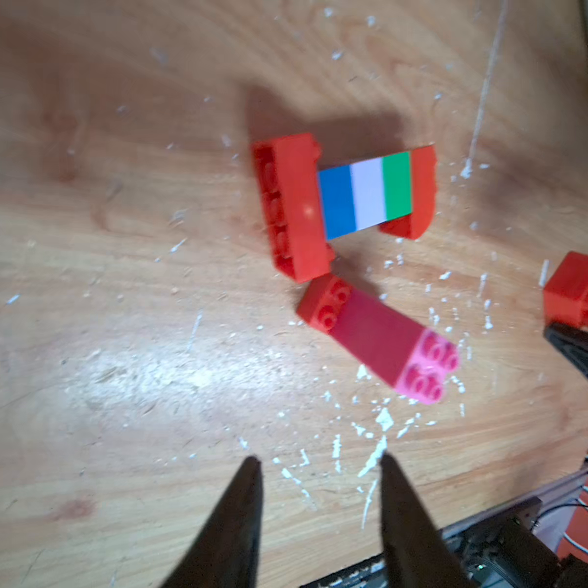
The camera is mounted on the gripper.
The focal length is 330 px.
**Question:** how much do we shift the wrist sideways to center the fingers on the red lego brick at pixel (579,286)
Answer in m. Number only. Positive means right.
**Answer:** +0.158

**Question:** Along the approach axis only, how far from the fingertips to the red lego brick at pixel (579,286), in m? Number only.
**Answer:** 0.113

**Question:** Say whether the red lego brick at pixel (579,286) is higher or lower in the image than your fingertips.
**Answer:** higher

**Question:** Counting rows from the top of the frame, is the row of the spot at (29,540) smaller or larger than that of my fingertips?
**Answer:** larger

